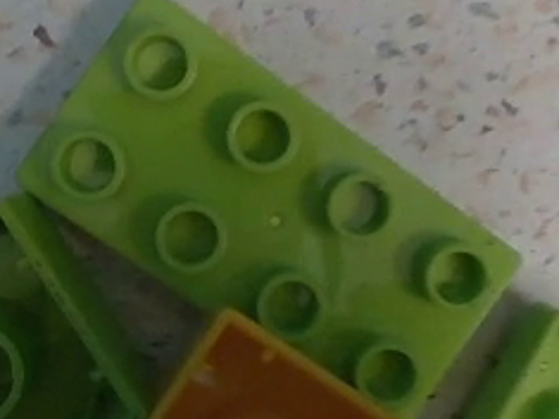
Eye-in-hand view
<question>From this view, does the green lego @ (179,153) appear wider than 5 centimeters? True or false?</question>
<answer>false</answer>
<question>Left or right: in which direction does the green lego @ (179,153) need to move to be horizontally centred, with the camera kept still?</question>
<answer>right</answer>
